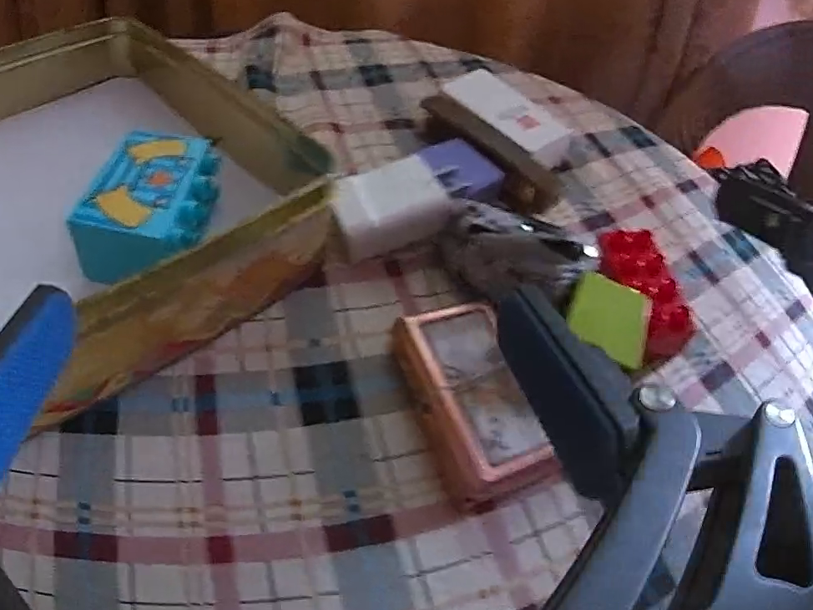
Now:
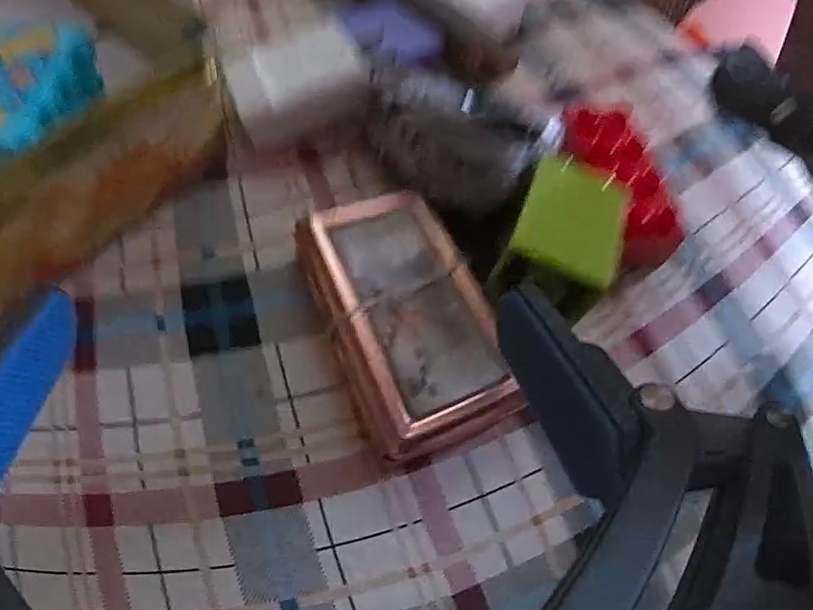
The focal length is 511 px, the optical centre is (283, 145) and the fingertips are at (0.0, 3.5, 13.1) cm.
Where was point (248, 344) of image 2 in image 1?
[352, 416]
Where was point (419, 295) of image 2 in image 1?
[492, 377]
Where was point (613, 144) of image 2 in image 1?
[641, 260]
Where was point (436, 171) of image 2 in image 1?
[504, 282]
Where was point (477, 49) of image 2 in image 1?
[532, 181]
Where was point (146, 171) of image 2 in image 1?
[269, 273]
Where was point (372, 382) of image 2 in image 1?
[458, 440]
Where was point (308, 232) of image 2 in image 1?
[403, 326]
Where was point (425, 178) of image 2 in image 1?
[494, 288]
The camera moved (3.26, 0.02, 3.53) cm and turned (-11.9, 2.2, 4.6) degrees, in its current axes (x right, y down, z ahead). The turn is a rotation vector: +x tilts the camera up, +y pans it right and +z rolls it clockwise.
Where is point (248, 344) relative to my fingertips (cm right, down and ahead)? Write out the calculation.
Same point in image 1: (352, 416)
Lens distortion: too large to triangulate
Depth by eye ~ 13.6 cm
Right of the camera ~ -1.0 cm
Down from the camera ~ 5.6 cm
From the fingertips = (right, down, depth) - fingertips = (-1.0, 5.6, 13.6) - (0.0, 3.5, 13.1) = (-1.0, 2.1, 0.5) cm
If I closed now, would that point be between the fingertips? no
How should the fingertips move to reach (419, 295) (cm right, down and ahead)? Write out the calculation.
Same point in image 1: (492, 377)
Lens distortion: too large to triangulate
Depth by eye ~ 12.7 cm
Right of the camera ~ 3.6 cm
Down from the camera ~ 3.9 cm
From the fingertips = (right, down, depth) - fingertips = (3.6, 3.9, 12.7) - (0.0, 3.5, 13.1) = (3.6, 0.4, -0.4) cm
If I closed now, would that point be between the fingertips? maybe
